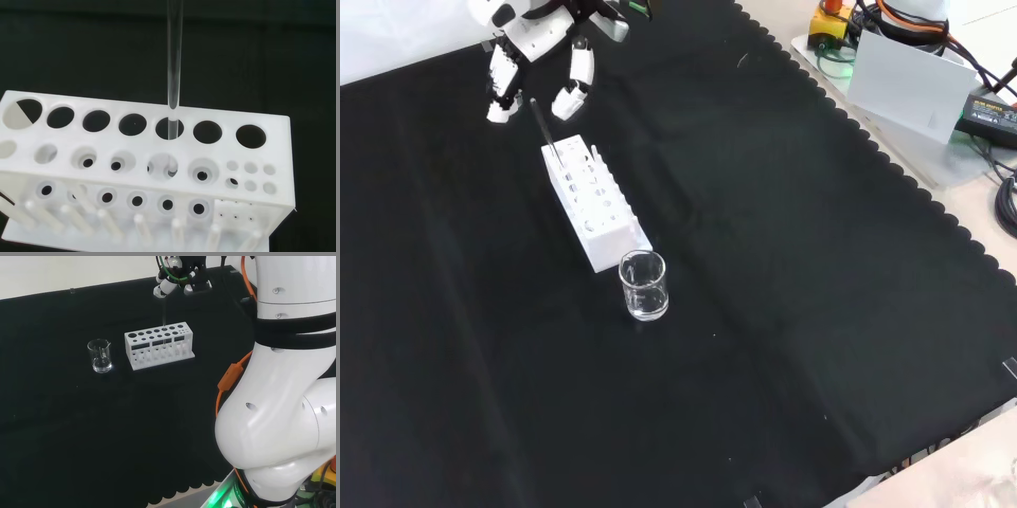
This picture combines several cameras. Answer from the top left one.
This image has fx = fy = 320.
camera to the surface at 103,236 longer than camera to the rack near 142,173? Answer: Yes.
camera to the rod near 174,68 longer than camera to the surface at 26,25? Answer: No.
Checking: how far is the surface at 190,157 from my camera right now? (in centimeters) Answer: Approximately 22.6cm.
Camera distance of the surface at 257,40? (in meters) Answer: Approximately 0.408m.
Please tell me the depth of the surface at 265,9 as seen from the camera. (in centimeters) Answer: Approximately 44.1cm.
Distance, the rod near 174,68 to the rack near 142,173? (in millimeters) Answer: Approximately 75mm.
